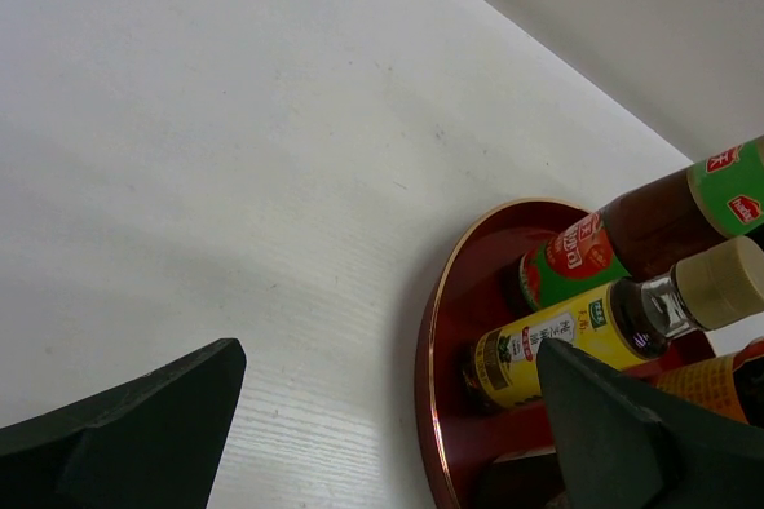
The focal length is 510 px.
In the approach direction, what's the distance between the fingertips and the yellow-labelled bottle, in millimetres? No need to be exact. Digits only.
39
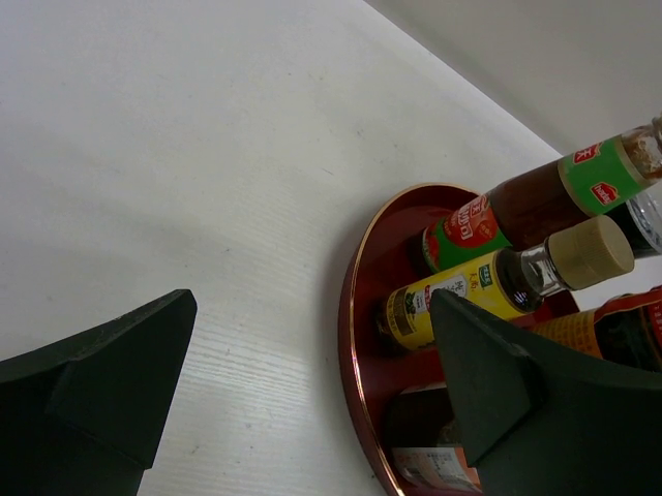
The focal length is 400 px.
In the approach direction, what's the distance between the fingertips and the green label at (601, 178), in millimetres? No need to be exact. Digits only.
91
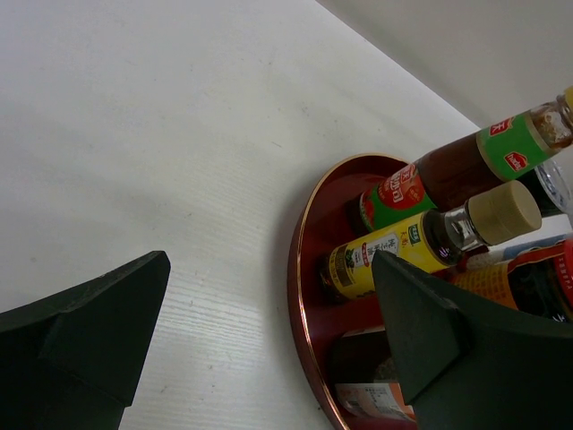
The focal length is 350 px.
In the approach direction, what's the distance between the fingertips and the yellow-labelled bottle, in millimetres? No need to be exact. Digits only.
39
